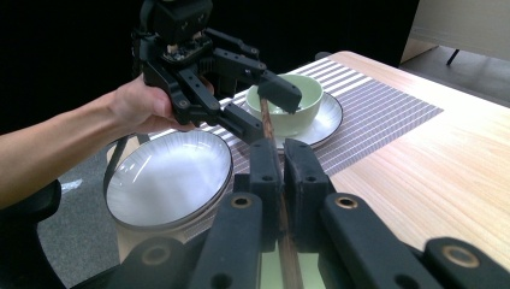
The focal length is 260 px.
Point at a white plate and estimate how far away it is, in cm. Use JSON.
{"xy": [171, 177], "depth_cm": 39.4}
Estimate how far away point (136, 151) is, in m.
0.413
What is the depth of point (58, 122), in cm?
26.5
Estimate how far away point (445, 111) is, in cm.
42.9
